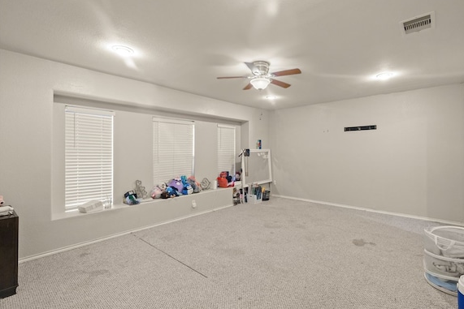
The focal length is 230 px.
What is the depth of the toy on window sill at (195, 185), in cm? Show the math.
Endpoints: (190, 175), (199, 192)
Actual size ≈ 40.7 cm
Size in the image = √((199 − 190)² + (192 − 175)²) = 19 px
Depth = focal length × actual size ÷ size in the image = 230 × 40.7 ÷ 19 = 492.7 cm
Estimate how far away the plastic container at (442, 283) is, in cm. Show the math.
Endpoints: (423, 276), (457, 289)
Actual size ≈ 34.1 cm
Size in the image = √((457 − 423)² + (289 − 276)²) = 36 px
Depth = focal length × actual size ÷ size in the image = 230 × 34.1 ÷ 36 = 217.9 cm
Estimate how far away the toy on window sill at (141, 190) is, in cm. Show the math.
Endpoints: (136, 179), (144, 198)
Actual size ≈ 37.5 cm
Size in the image = √((144 − 136)² + (198 − 179)²) = 21 px
Depth = focal length × actual size ÷ size in the image = 230 × 37.5 ÷ 21 = 410.7 cm
